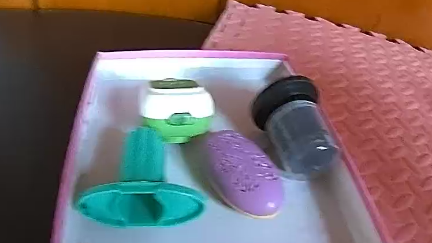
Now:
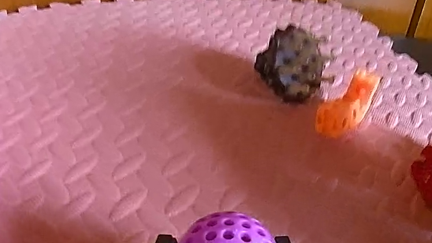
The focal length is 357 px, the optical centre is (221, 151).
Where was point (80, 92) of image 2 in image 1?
[381, 113]
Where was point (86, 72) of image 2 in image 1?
[379, 98]
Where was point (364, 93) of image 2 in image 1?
out of view
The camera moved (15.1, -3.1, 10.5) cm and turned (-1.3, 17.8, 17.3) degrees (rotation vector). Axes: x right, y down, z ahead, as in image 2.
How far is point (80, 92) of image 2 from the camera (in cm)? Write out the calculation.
In image 1: (381, 113)
Lens distortion: too large to triangulate
Estimated depth ≈ 27.4 cm
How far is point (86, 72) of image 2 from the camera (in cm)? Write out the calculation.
In image 1: (379, 98)
Lens distortion: too large to triangulate
Estimated depth ≈ 29.5 cm
